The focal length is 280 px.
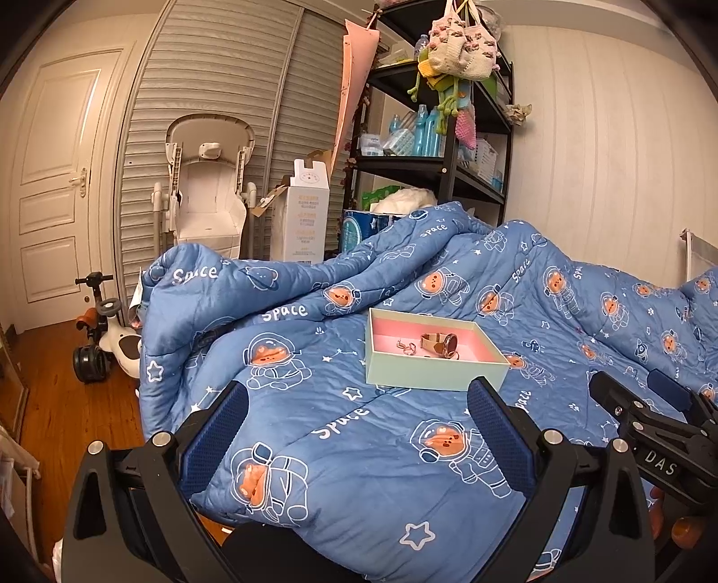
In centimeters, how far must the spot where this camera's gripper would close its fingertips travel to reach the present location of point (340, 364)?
23.8

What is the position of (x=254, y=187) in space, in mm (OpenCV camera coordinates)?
(-538, -593, 1270)

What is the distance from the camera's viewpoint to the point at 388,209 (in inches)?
36.68

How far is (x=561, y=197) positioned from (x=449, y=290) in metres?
1.204

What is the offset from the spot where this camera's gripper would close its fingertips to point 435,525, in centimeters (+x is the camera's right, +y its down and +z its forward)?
(5.9, 13.8, 2.4)

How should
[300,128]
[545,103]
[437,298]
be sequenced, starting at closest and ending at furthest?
[437,298] < [545,103] < [300,128]

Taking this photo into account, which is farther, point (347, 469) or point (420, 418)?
point (420, 418)

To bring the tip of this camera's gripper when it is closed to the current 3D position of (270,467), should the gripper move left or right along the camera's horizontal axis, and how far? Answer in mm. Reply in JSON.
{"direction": "left", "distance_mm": 79}

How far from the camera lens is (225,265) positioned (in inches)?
14.41

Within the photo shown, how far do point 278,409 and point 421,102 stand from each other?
122.5 cm

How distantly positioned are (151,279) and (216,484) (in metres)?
0.333

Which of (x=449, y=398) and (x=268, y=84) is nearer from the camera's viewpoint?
(x=449, y=398)

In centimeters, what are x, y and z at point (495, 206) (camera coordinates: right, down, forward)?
(80.0, -55.8, 140.5)

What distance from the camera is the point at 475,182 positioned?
99.2 cm

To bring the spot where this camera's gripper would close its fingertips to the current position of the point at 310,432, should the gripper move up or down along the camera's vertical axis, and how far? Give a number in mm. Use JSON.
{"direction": "down", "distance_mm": 91}

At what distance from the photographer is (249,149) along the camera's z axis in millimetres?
1184

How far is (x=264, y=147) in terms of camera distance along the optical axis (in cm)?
135.3

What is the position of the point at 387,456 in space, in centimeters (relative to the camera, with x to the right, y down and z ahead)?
(2.7, 14.2, 22.4)

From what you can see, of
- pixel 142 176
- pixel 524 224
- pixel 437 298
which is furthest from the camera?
pixel 142 176

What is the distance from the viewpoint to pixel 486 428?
0.296 feet

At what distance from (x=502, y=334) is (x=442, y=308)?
0.148 metres

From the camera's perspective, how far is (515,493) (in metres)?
0.177

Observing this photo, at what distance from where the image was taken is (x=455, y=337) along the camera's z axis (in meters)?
0.432

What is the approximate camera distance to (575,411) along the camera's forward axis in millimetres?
297

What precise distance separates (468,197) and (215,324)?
155.1 cm

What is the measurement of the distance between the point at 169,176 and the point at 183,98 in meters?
0.449

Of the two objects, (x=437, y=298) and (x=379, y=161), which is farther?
(x=379, y=161)
